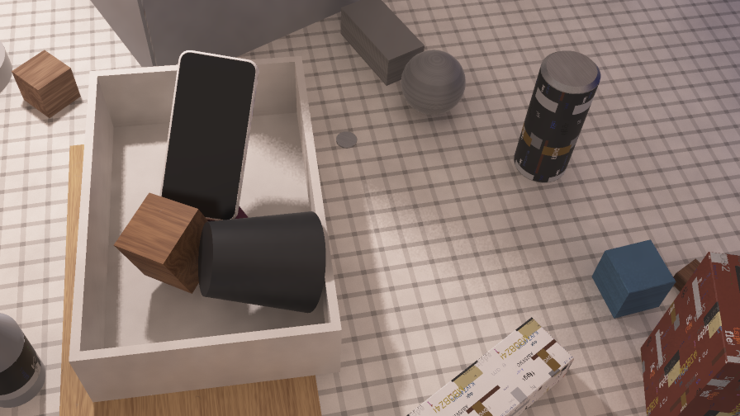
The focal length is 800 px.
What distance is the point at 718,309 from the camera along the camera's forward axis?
0.544m

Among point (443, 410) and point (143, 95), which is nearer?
point (443, 410)

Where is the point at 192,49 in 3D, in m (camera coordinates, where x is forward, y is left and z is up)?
(0.840, 0.185, 0.166)

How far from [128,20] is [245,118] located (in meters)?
0.223

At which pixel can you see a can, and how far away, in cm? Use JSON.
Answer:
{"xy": [556, 115], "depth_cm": 71.9}

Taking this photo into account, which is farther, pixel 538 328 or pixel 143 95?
pixel 143 95

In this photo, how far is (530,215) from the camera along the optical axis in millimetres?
776

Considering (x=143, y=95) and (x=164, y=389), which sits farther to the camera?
(x=143, y=95)

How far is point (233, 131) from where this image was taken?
0.694 meters

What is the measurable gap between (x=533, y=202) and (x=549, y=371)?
0.659 ft

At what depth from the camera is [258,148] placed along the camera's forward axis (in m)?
0.805

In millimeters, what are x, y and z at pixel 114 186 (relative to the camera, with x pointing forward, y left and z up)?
(769, 244, 20)

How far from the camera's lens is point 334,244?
74.7 centimetres

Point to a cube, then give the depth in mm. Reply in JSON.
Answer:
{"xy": [164, 241], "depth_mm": 641}

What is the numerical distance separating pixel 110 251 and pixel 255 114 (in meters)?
0.206

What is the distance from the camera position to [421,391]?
0.665 meters

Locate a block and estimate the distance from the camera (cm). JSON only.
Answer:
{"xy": [46, 83], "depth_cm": 79.5}

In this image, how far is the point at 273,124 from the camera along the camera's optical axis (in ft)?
2.706

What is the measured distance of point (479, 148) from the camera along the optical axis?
32.46 inches

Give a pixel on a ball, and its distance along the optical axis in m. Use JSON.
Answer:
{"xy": [433, 82], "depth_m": 0.797}

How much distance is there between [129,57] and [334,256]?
34.1 cm
